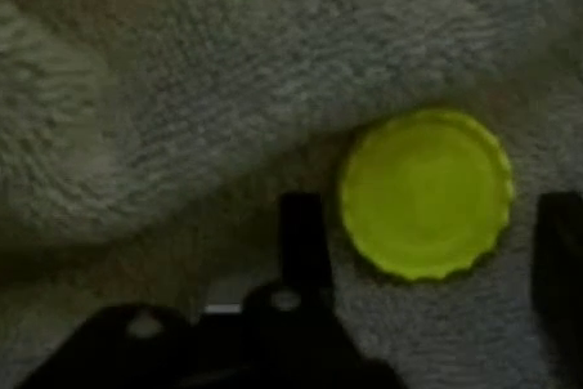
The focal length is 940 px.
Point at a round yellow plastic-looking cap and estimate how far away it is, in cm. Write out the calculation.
Pixel: (426, 195)
Edges: (341, 222), (512, 168)
Size in the image = √((512 - 341)² + (222 - 168)²) = 179 px
Physical size ≈ 3.1 cm
Distance = focal length · physical size / size in the image = 940 · 3.1 / 179 = 16.3 cm
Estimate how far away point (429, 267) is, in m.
0.165
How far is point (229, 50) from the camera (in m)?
0.146
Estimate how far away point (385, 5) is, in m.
0.150
